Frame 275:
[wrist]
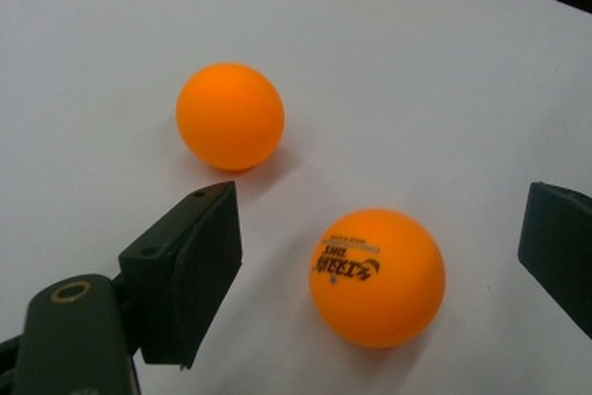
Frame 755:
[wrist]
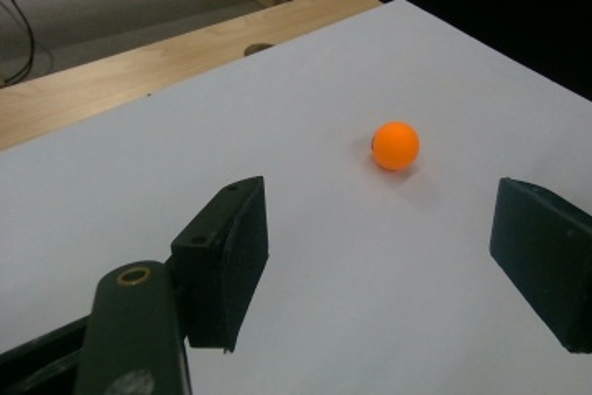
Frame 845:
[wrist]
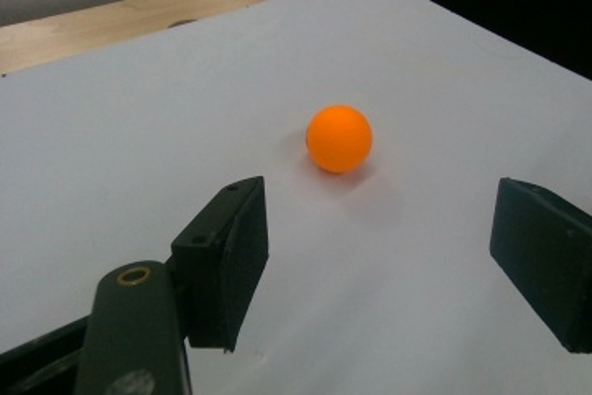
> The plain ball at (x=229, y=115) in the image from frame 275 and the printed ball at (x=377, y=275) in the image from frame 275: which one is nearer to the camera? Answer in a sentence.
That would be the printed ball.
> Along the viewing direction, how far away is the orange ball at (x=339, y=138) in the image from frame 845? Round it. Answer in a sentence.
It's 0.20 metres away.
